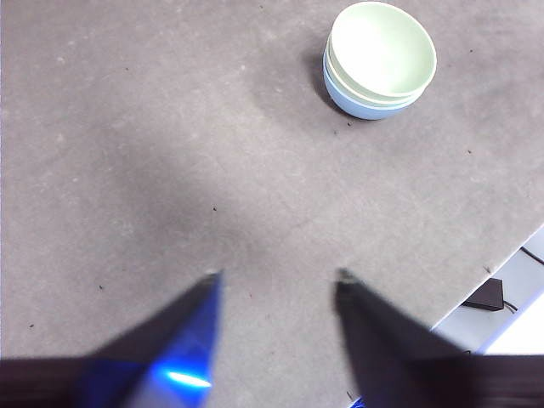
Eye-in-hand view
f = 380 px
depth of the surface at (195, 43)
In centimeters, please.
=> 56.6 centimeters
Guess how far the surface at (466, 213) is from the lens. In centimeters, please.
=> 49.2 centimeters
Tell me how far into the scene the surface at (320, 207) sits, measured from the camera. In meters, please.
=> 0.476 meters
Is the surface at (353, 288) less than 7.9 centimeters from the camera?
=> No
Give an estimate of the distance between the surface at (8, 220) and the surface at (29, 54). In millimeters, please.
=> 247 millimeters
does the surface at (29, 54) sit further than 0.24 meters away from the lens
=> Yes
